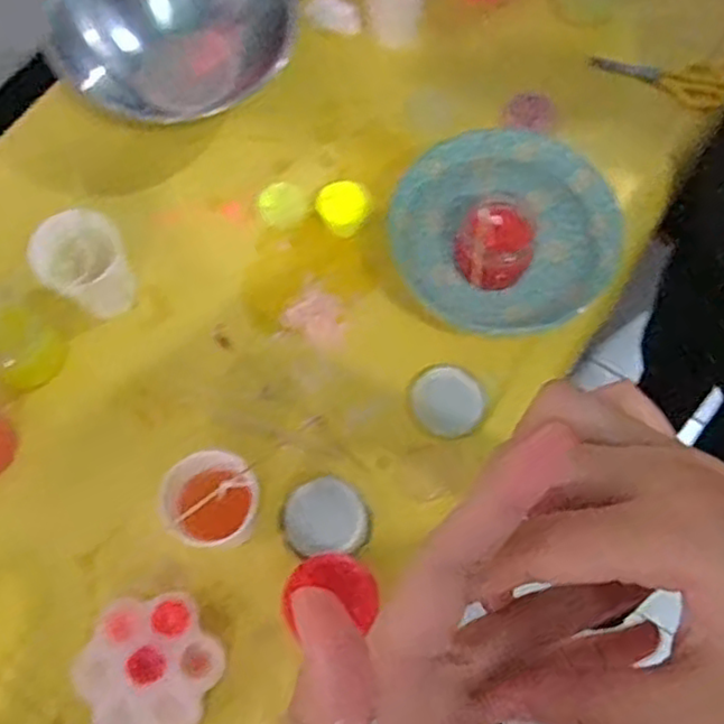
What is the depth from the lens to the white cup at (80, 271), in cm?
65.5
